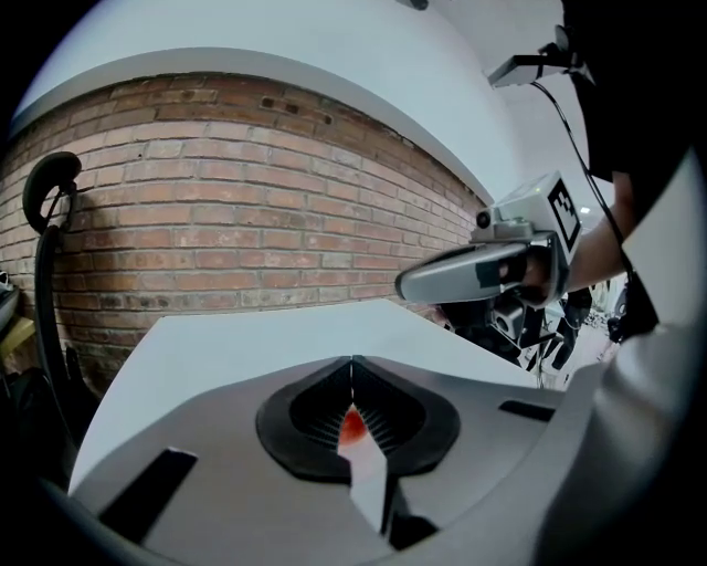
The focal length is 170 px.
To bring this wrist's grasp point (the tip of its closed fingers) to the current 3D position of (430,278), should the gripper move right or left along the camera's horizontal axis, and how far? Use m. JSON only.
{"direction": "right", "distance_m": 0.043}

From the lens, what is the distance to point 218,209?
33.0cm

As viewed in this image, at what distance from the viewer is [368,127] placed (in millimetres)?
467

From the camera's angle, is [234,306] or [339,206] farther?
[339,206]

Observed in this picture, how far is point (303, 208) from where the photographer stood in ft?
1.464

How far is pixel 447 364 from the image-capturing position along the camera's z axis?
1.051 feet

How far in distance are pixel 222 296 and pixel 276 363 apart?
0.857 ft

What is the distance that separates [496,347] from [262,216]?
4.853ft

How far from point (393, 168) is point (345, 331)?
611mm

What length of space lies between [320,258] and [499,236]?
459mm

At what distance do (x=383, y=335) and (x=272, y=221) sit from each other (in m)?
0.428

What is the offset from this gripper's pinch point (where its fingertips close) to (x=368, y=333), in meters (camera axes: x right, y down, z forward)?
(0.030, 0.086, 0.319)

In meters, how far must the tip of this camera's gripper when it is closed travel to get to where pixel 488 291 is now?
0.098

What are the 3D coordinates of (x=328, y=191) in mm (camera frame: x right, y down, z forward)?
(-77, -271, 471)

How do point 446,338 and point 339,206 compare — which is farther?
point 339,206

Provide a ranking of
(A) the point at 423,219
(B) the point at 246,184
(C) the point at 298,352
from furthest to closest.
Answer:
(A) the point at 423,219 → (B) the point at 246,184 → (C) the point at 298,352

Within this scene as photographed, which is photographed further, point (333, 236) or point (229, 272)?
point (333, 236)

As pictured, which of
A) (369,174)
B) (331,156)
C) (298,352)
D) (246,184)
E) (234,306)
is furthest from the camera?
(369,174)

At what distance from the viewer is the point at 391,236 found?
643mm

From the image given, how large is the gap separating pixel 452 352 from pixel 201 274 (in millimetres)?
668

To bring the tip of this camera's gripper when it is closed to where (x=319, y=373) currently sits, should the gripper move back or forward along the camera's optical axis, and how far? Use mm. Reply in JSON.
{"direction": "back", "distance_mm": 19}

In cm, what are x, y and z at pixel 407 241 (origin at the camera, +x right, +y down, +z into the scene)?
(23.1, -17.1, 69.8)

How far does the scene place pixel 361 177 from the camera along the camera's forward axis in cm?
51.3

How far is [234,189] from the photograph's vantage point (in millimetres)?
339

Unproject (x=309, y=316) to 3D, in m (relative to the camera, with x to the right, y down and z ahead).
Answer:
(-0.130, 0.106, 0.476)

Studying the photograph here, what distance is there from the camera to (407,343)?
398mm

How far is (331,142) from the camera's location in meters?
0.427
